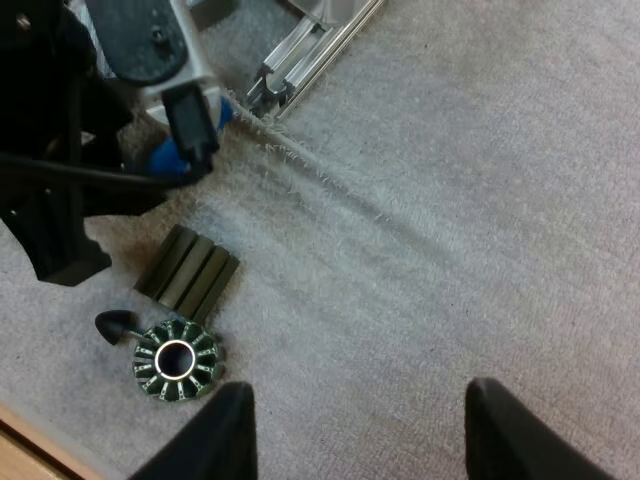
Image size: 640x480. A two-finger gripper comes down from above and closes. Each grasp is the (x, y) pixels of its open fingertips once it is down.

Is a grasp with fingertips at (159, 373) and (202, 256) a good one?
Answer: No

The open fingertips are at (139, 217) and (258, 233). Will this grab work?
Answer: No

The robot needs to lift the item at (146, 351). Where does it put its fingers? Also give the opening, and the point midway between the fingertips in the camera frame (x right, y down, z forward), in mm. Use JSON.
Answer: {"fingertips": [[119, 304], [242, 322]], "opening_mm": 65, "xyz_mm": [-78, 34, 327]}

